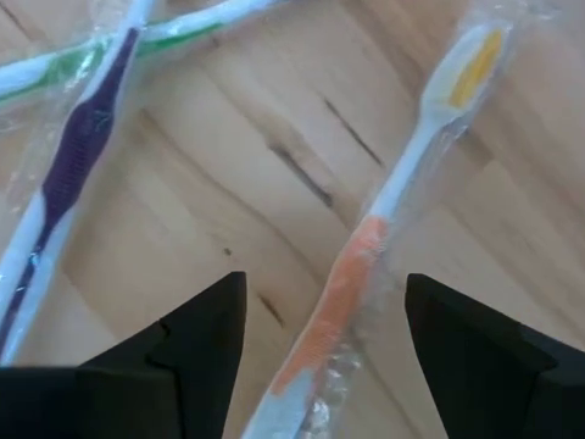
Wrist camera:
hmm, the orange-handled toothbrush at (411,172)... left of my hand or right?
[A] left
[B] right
[B]
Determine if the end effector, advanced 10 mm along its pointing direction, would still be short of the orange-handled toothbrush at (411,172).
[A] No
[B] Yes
[B]
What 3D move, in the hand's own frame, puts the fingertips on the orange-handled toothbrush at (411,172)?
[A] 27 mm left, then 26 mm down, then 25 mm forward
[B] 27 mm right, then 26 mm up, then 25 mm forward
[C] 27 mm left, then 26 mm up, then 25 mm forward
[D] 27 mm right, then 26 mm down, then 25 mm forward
[B]
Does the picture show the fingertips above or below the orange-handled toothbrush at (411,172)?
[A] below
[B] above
[A]
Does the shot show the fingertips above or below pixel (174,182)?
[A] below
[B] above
[A]
